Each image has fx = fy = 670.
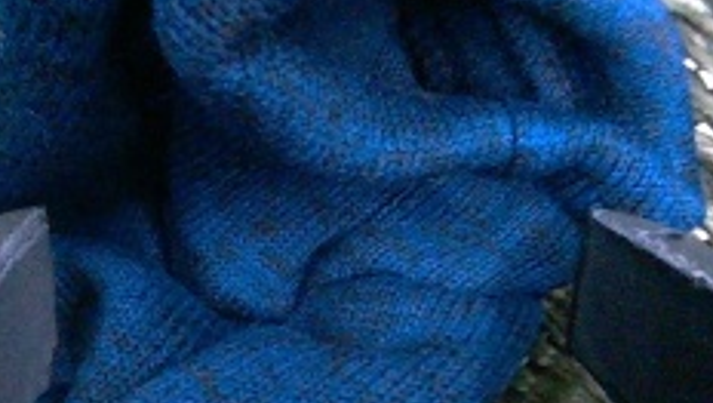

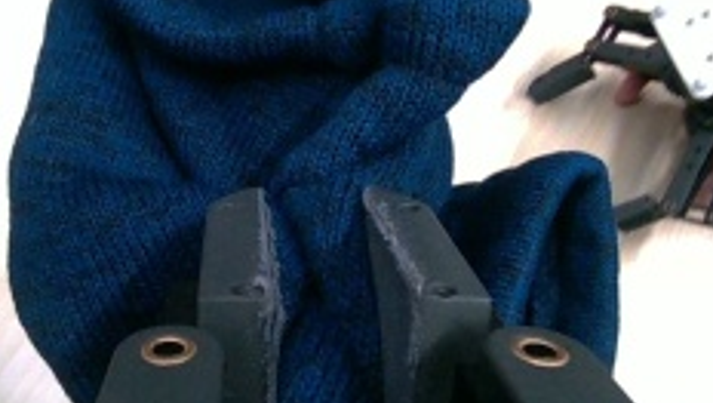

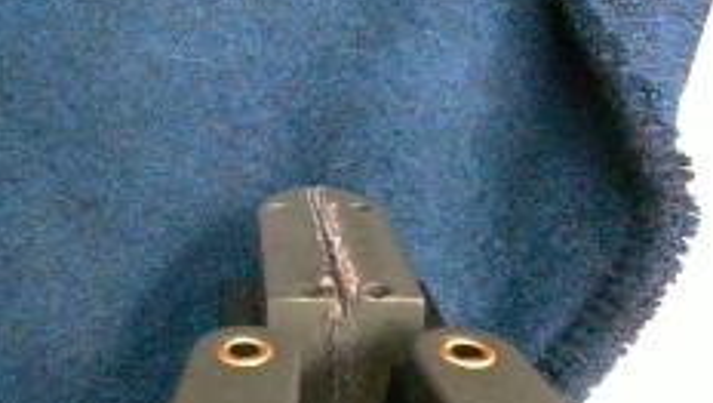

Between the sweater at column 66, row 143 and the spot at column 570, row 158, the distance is 8.8 cm.
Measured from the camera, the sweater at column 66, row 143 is 10.2 cm away.
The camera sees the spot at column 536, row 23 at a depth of 13.8 cm.
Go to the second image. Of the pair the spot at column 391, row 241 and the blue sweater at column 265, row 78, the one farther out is the blue sweater at column 265, row 78.
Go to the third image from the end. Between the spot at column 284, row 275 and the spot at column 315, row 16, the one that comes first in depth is the spot at column 315, row 16.
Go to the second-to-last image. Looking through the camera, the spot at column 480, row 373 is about 7.3 cm away.
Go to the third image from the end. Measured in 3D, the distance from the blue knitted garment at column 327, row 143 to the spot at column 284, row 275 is 3.0 cm.
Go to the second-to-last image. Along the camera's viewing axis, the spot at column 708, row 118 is 38.4 cm out.
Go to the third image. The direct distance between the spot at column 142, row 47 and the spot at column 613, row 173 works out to 8.5 cm.
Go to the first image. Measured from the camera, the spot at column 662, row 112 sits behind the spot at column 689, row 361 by 2.4 cm.
